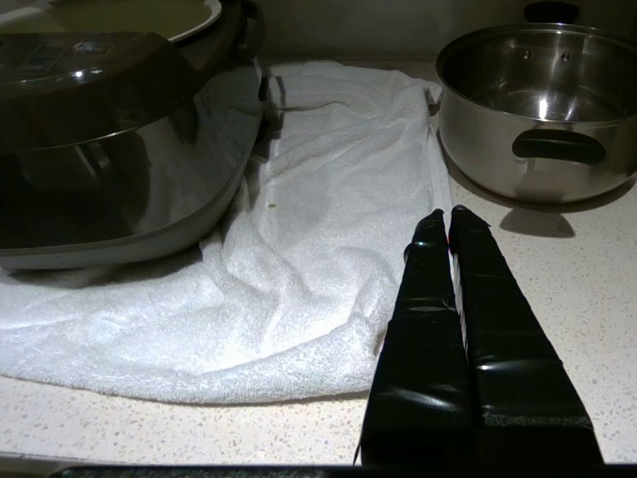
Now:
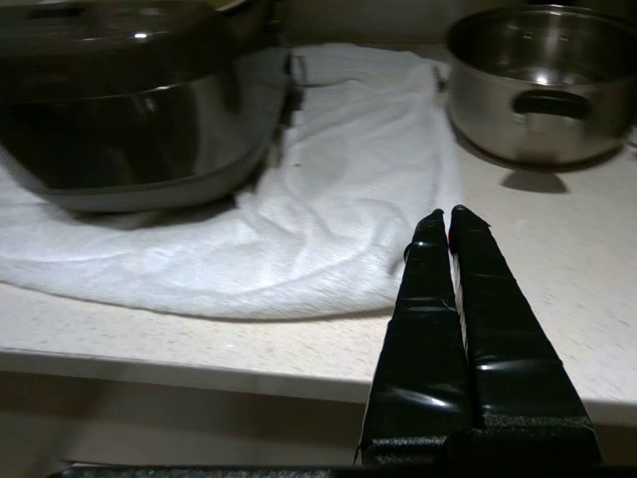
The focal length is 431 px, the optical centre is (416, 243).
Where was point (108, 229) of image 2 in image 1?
[51, 288]
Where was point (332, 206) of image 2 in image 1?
[310, 257]
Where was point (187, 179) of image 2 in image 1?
[142, 235]
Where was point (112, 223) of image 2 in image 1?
[56, 281]
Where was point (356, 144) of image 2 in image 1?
[340, 179]
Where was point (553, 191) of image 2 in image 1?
[557, 235]
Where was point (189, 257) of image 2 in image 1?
[144, 323]
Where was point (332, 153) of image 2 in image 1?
[313, 190]
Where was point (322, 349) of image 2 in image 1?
[295, 443]
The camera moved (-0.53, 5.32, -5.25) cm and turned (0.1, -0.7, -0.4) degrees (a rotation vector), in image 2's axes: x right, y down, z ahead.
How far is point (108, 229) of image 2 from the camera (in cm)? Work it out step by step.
Match in image 1: (51, 288)
Lens distortion: small
Without the rotation = (51, 288) rotated by (-0.1, 0.7, 0.4) degrees = (60, 286)
Disparity in y = 286 - 229 = 57 px
Pixels from centre = 286 - 243 = 43 px
Depth = (focal length · move down - pixels from centre · move ahead) / disparity = (431 · 5.32 - 43 · (-5.25)) / 57 = (2292.92 - (-225.75)) / 57 = 2518.67 / 57 = 44.2 cm
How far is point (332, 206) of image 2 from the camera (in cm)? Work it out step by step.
Match in image 1: (310, 257)
Lens distortion: small
Without the rotation = (310, 257) rotated by (-0.1, 0.7, 0.4) degrees = (315, 257)
Disparity in y = 257 - 206 = 51 px
Pixels from centre = 257 - 243 = 14 px
Depth = (focal length · move down - pixels from centre · move ahead) / disparity = (431 · 5.32 - 14 · (-5.25)) / 51 = (2292.92 - (-73.5)) / 51 = 2366.42 / 51 = 46.4 cm
